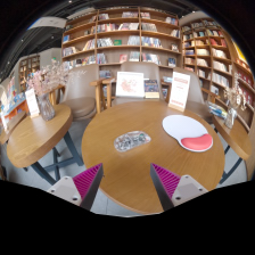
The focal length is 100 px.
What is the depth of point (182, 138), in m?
0.32
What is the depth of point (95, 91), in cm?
106.9
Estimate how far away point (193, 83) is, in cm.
102.3
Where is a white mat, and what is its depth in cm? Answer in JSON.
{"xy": [186, 129], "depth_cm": 37.7}
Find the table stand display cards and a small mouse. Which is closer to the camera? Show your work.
Table stand display cards: pixel (131, 83), depth: about 100.1 cm
Small mouse: pixel (131, 141), depth: about 29.3 cm
Comparison: 29.3 < 100.1
Answer: small mouse
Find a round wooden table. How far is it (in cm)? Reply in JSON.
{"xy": [137, 171], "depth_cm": 22.9}
